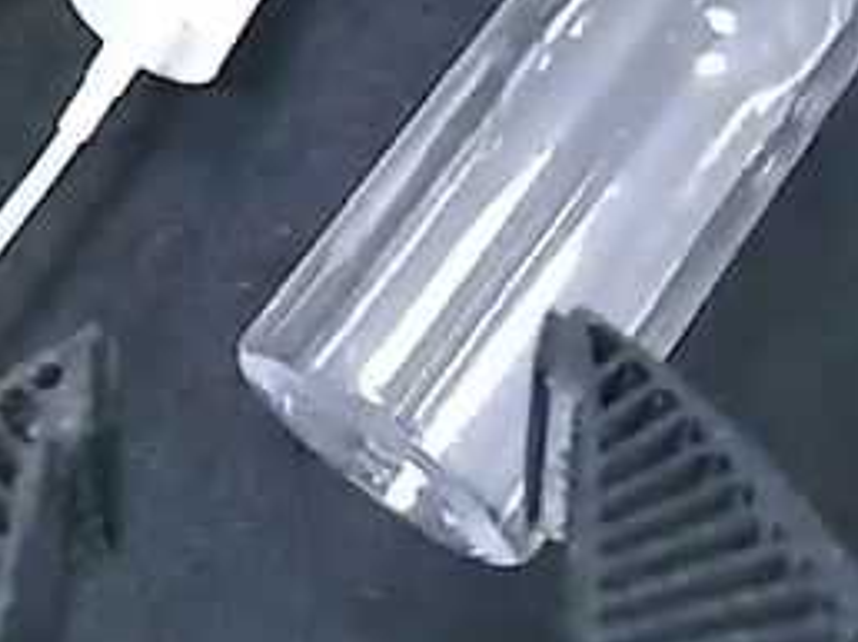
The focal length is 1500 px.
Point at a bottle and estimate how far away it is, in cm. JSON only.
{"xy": [603, 144], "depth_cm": 18.3}
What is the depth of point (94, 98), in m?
0.20
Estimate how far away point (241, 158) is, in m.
0.20
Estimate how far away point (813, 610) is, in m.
0.10
